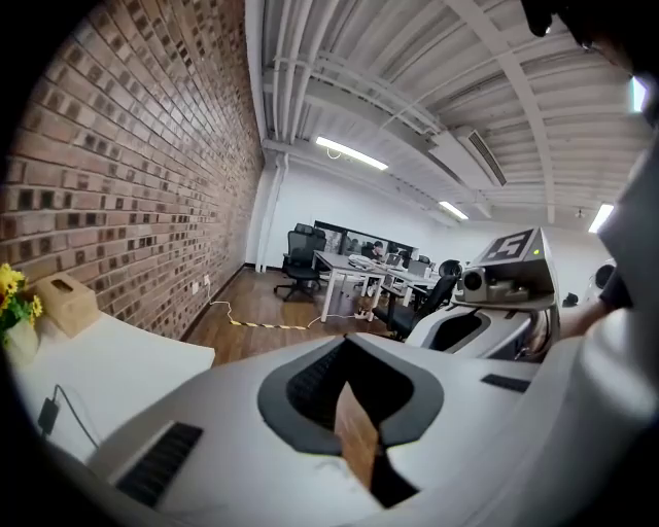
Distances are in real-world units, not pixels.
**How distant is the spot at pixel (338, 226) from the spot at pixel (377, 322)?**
The segment joining the spot at pixel (377, 322) and the spot at pixel (338, 226) has a length of 2.2 metres.

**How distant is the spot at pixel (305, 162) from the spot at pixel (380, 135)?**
The segment joining the spot at pixel (380, 135) and the spot at pixel (305, 162) has a length of 1.5 metres.

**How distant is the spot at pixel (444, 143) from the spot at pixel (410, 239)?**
The segment joining the spot at pixel (410, 239) and the spot at pixel (444, 143) has a length of 2.9 metres.

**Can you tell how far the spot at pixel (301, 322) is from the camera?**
The camera sees the spot at pixel (301, 322) at a depth of 1.7 metres.

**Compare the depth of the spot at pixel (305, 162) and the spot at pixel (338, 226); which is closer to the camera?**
Between the spot at pixel (305, 162) and the spot at pixel (338, 226), the lens is nearest to the spot at pixel (305, 162).

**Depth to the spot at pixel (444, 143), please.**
The distance from the camera to the spot at pixel (444, 143) comes out to 1.6 metres.

